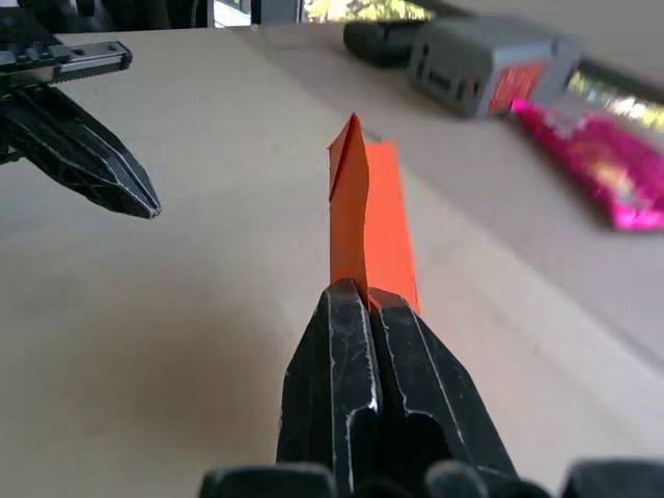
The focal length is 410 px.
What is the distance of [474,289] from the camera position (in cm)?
22.9

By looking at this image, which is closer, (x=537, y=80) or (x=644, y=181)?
(x=644, y=181)

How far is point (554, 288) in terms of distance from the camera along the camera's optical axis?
235 millimetres

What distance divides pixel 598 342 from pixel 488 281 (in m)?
0.06

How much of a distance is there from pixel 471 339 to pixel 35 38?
238 mm

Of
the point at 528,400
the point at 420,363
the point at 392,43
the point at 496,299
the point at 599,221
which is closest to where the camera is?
the point at 420,363

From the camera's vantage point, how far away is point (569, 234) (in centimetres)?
27.5

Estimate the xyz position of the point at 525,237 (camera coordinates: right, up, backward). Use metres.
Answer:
(0.128, 0.006, -0.270)

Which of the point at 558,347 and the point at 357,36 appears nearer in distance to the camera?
the point at 558,347

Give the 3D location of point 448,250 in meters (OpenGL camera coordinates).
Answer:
(0.072, -0.002, -0.252)

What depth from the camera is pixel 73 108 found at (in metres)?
0.18

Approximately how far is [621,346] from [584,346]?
21mm

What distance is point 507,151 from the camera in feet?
1.17

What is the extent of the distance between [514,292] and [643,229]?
140 mm

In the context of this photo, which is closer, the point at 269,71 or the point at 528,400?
the point at 528,400

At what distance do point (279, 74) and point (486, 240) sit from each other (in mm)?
286

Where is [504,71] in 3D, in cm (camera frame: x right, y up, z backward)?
(15.8, 16.2, -37.2)

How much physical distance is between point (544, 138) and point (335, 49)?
272 mm

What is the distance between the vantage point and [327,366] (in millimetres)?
63

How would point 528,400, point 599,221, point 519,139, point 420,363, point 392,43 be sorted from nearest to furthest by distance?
point 420,363
point 528,400
point 599,221
point 519,139
point 392,43

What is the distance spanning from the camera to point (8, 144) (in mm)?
168

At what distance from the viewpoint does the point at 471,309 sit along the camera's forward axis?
0.22m

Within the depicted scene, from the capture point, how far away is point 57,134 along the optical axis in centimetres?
16.8
